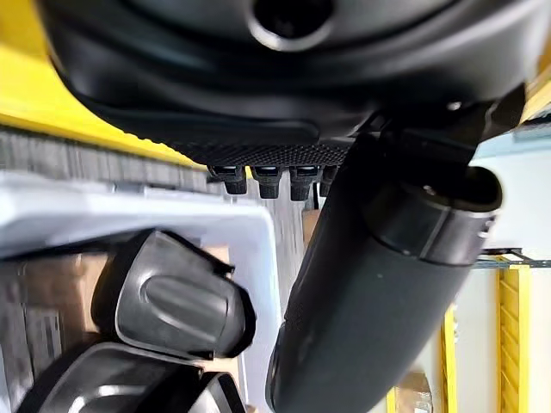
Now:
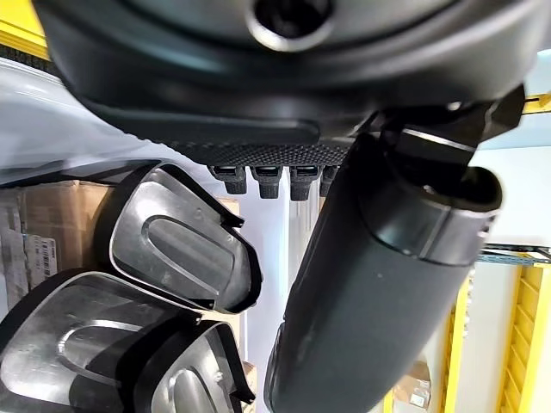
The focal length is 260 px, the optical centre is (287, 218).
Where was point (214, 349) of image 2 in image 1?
[217, 400]
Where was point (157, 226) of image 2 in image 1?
[154, 286]
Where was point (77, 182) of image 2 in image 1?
[78, 256]
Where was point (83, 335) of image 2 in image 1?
[93, 406]
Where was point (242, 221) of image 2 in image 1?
[232, 267]
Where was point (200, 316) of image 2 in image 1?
[200, 369]
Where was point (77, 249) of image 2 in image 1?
[81, 318]
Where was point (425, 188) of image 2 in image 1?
on the gripper
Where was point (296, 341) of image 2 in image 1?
on the gripper
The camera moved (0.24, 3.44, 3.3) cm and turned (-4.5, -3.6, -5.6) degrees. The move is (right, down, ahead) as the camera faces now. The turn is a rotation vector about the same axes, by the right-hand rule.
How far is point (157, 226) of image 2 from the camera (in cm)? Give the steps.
In image 1: (154, 286)
Lens distortion: small
Without the rotation = (154, 286) rotated by (4.5, 3.6, 5.6) degrees = (171, 251)
Shift in y = 251 - 226 = 25 px
Pixels from centre = 251 - 218 = 33 px
Depth = (focal length × move down - pixels from centre × move ahead) / shift = (260 × 3.44 - 33 × 3.3) / 25 = (894.4 - 108.9) / 25 = 785.5 / 25 = 31.4 cm
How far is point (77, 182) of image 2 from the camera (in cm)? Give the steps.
In image 1: (78, 256)
Lens distortion: small
Without the rotation = (78, 256) rotated by (4.5, 3.6, 5.6) degrees = (103, 215)
Shift in y = 215 - 182 = 33 px
Pixels from centre = 215 - 218 = -3 px
Depth = (focal length × move down - pixels from centre × move ahead) / shift = (260 × 3.44 - (-3) × 3.3) / 33 = (894.4 - (-9.9)) / 33 = 904.3 / 33 = 27.4 cm
